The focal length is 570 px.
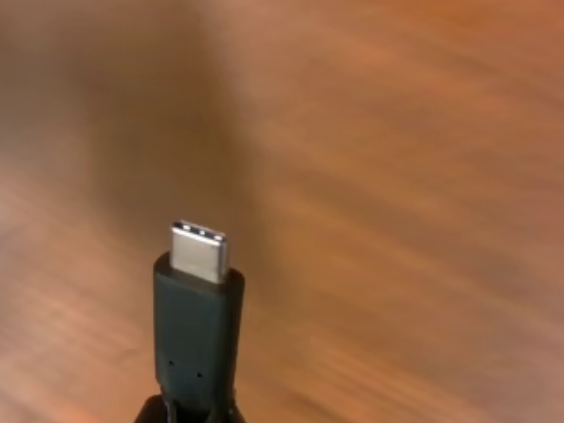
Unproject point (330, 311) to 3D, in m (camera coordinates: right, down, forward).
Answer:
(0.019, 0.040, 0.235)

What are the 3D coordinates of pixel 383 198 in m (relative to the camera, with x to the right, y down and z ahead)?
(0.037, -0.005, 0.224)

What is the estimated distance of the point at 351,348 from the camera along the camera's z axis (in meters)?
0.237

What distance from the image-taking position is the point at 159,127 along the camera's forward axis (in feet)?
0.748

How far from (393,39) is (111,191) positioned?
0.125 meters

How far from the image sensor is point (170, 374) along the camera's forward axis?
8.4cm

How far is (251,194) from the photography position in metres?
0.229

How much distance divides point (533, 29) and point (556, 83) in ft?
0.066

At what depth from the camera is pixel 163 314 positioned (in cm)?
8.0

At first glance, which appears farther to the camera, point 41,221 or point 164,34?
point 41,221

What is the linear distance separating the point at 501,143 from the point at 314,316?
0.309ft

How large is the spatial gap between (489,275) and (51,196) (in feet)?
0.588

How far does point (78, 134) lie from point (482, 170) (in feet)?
0.519

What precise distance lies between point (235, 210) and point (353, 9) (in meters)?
0.087

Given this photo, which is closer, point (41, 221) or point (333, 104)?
point (333, 104)

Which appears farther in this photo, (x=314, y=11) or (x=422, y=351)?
(x=422, y=351)

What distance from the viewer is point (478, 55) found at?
0.211 m

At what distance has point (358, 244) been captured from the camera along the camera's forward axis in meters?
0.228

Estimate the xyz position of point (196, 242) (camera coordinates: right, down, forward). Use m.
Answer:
(-0.012, 0.004, 0.078)

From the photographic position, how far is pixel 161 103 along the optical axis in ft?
0.742

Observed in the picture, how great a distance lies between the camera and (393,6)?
0.690ft
